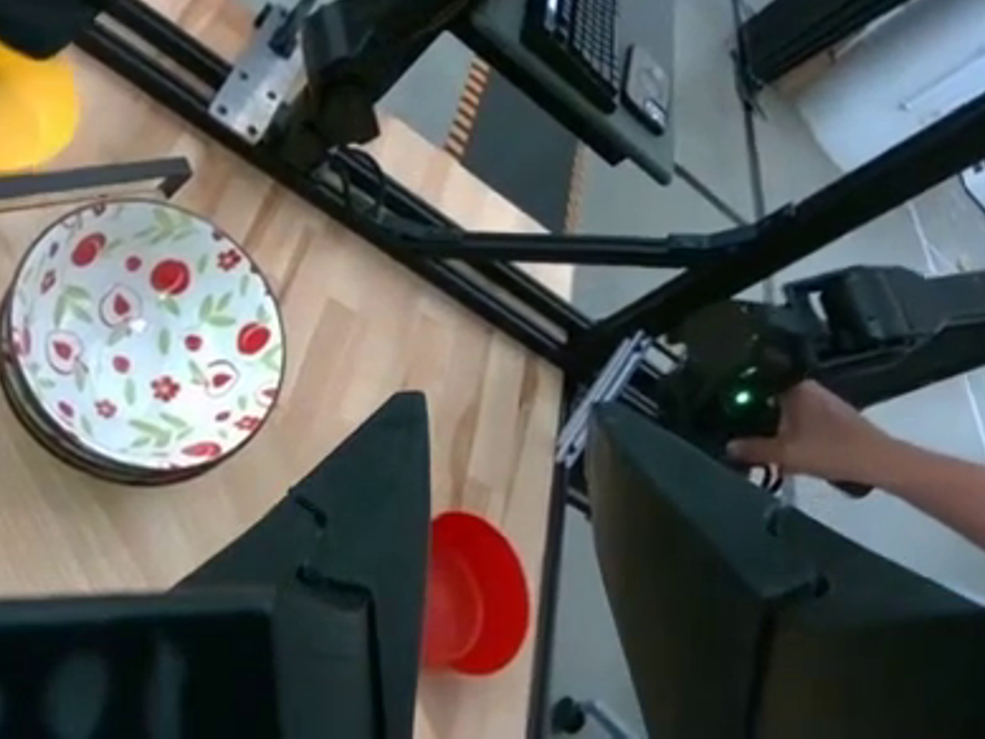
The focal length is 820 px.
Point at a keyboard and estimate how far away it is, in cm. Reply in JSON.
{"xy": [570, 21], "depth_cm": 102.9}
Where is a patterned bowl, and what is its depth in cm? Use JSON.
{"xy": [143, 337], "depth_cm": 38.6}
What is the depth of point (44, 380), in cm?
34.3
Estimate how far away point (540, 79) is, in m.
0.995
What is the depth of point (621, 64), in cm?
111.4
